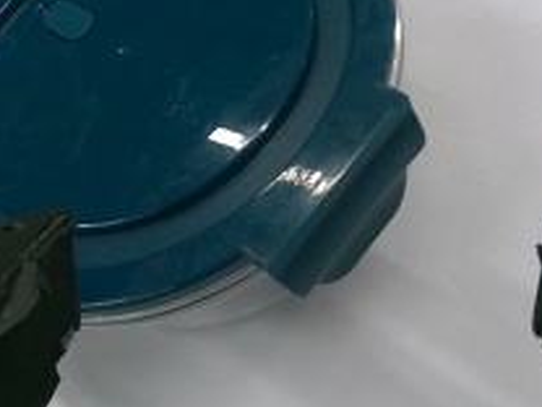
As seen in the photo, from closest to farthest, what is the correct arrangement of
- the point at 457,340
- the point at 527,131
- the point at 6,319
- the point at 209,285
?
the point at 6,319 < the point at 209,285 < the point at 457,340 < the point at 527,131

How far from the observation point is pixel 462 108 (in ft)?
0.656

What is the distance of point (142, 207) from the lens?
13.4 centimetres

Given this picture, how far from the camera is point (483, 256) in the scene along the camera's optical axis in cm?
17.5

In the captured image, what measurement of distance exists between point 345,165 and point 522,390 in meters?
0.086

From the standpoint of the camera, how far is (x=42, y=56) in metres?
0.171

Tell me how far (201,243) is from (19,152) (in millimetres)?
67

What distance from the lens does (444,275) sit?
0.578 ft

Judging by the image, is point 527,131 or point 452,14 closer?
point 527,131

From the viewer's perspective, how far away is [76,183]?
0.144 meters

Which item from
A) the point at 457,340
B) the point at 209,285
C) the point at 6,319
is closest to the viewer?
the point at 6,319

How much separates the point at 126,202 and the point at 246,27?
56 mm

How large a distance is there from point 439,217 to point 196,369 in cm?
9.3

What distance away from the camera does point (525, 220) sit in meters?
0.176

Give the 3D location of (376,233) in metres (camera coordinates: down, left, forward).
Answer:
(0.010, -0.034, 0.187)

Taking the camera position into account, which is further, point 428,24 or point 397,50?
point 428,24

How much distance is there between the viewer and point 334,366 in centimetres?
17.3

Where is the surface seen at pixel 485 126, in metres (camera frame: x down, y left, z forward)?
(-0.026, -0.073, 0.194)

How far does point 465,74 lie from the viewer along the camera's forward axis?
8.09 inches

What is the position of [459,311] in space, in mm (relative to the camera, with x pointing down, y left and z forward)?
(32, -56, 170)

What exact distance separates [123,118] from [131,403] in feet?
0.319

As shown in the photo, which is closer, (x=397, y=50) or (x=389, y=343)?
(x=397, y=50)

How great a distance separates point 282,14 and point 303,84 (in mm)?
24
